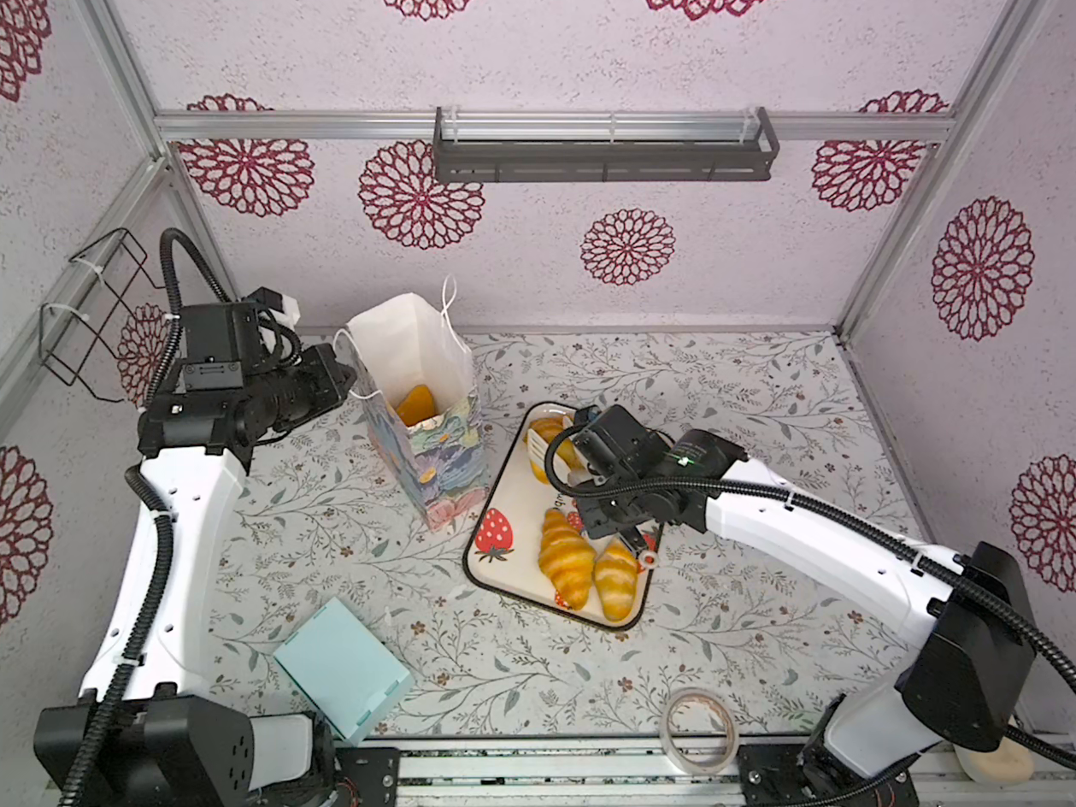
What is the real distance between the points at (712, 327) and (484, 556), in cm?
65.9
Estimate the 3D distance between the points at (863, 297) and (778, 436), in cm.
34.9
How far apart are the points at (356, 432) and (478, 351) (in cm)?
27.5
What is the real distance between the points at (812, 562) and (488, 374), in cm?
75.9
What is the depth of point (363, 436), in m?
1.082
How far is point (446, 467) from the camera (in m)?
0.875
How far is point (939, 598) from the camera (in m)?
0.439
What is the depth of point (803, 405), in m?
1.129
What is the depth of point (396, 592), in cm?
91.3
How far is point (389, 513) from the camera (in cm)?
99.5
